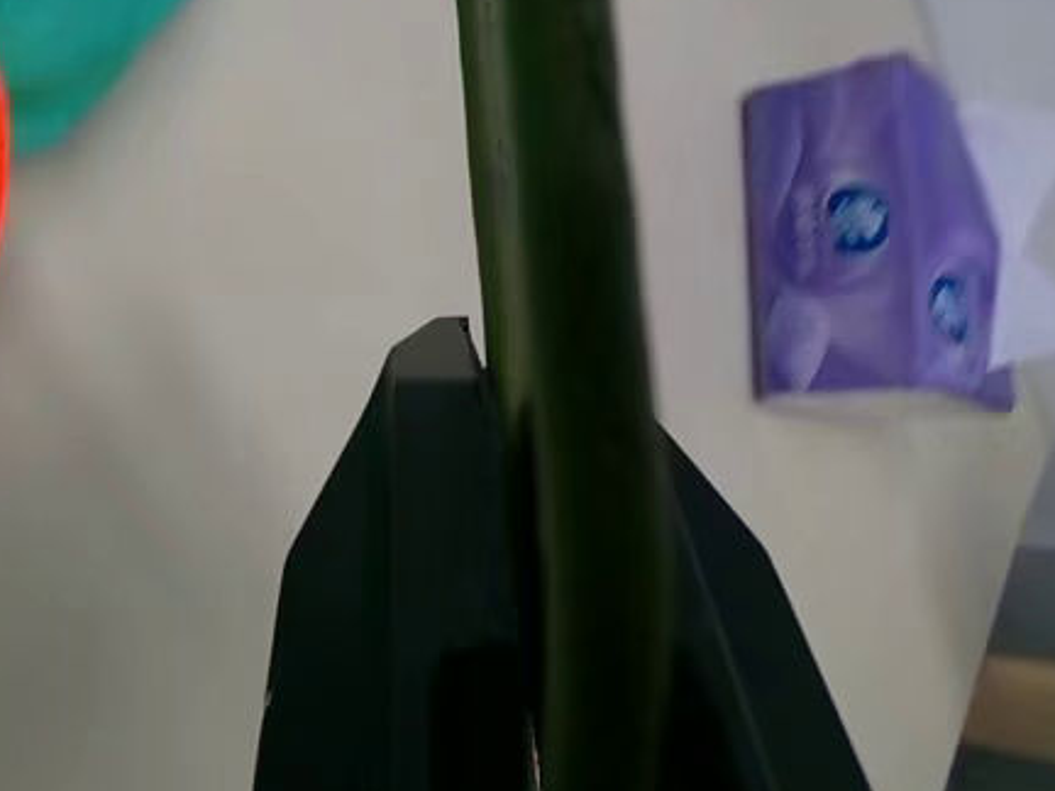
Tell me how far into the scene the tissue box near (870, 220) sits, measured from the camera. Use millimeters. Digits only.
337

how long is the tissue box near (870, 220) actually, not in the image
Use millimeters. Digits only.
118

